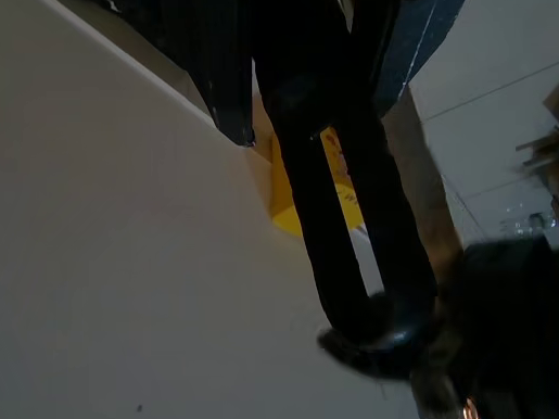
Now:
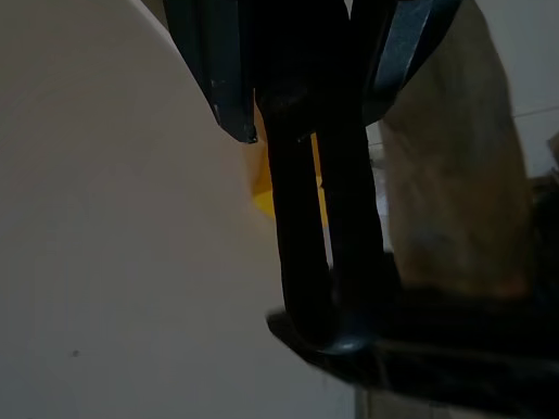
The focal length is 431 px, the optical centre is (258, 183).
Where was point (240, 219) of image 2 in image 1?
[264, 243]
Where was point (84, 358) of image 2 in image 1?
[147, 412]
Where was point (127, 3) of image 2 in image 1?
[115, 61]
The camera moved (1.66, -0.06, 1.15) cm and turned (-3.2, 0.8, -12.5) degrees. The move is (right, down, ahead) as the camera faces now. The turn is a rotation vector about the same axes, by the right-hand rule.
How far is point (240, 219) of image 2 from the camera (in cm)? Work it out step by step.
In image 1: (264, 243)
Lens distortion: small
Without the rotation = (264, 243) rotated by (3.2, -0.8, 12.5) degrees = (248, 218)
Shift in x = 248 − 240 = 8 px, too small to triangulate
Estimated depth ≈ 94.3 cm
